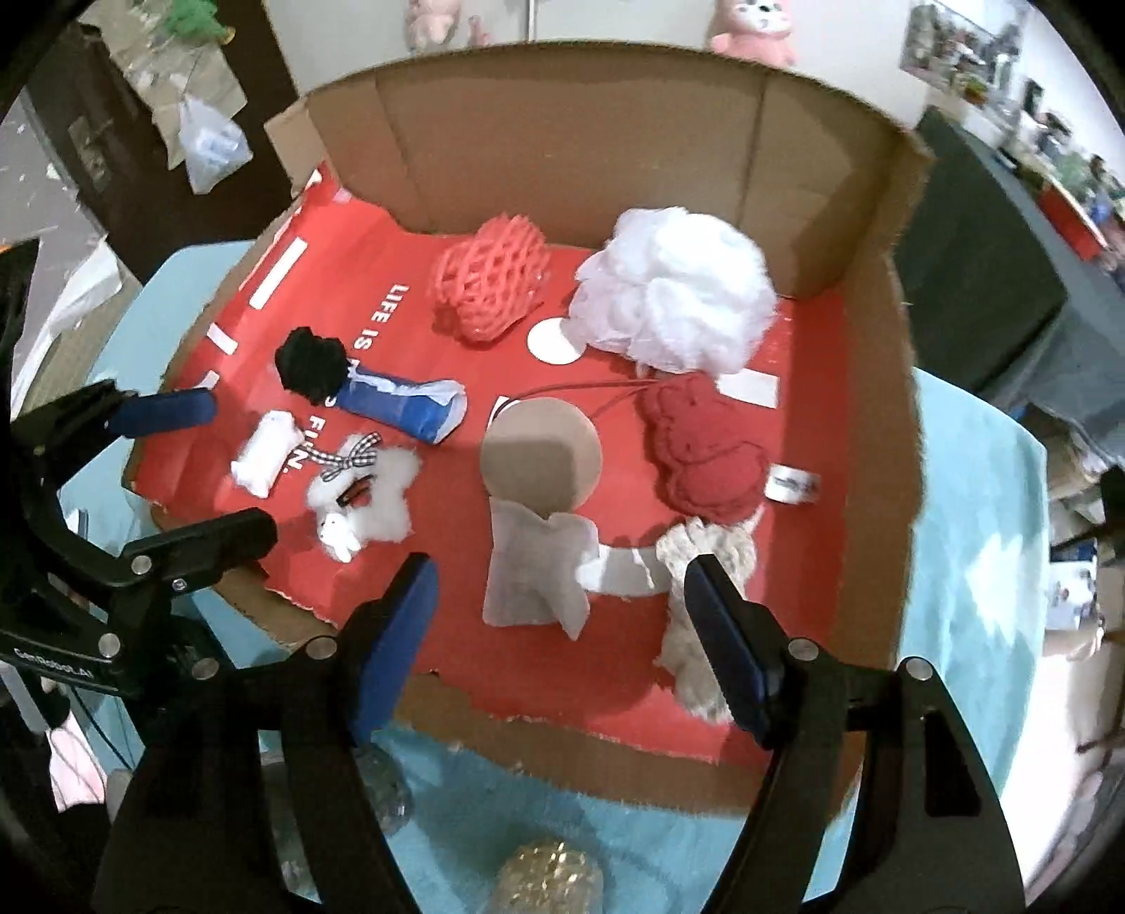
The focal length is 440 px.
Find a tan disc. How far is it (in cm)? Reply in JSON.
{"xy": [541, 452], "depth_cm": 18.8}
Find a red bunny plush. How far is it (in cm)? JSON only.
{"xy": [716, 471], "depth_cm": 16.0}
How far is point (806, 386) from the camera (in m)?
0.197
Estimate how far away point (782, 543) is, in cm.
17.0
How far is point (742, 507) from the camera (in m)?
0.158
